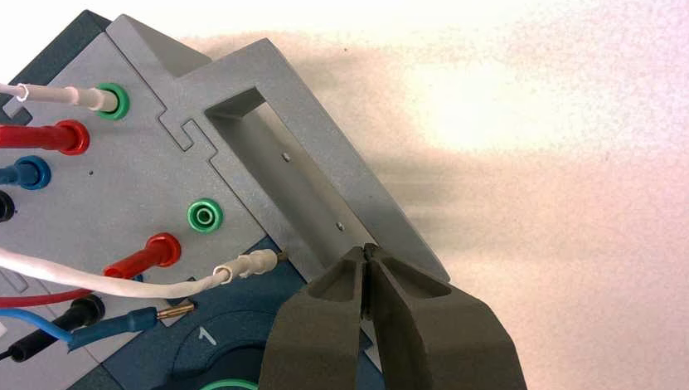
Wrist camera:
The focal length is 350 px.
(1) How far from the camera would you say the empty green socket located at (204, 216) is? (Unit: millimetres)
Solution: It's roughly 139 mm from the lens.
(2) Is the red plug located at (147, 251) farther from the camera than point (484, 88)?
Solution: No
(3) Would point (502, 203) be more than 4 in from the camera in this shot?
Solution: Yes
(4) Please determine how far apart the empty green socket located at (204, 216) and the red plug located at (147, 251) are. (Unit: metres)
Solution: 0.024 m or so.
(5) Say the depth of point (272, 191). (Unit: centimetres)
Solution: Close to 14.5 cm.
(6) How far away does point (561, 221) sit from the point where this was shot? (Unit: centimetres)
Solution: About 21.7 cm.
